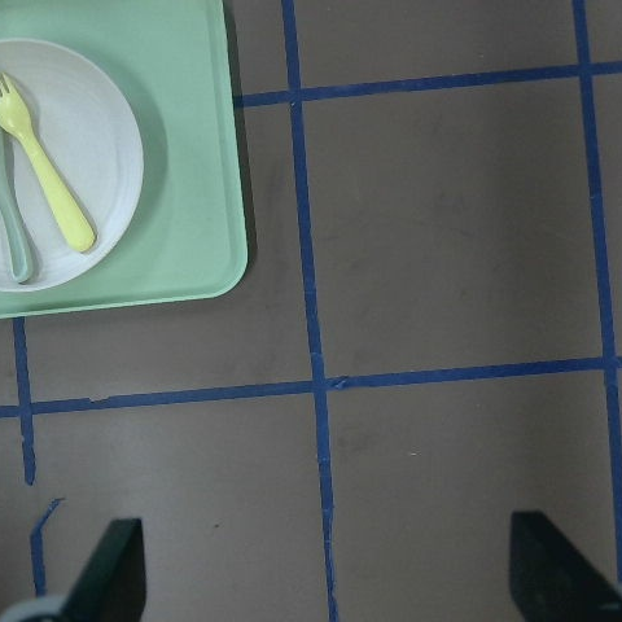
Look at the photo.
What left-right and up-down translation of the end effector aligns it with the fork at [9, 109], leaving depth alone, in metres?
Left: 0.229 m, up: 0.186 m
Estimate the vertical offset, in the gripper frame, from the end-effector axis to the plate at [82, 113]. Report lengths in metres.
Up: 0.185 m
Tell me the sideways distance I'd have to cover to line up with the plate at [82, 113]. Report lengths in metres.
Left: 0.175 m
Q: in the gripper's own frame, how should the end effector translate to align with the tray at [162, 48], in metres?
Left: 0.109 m, up: 0.237 m
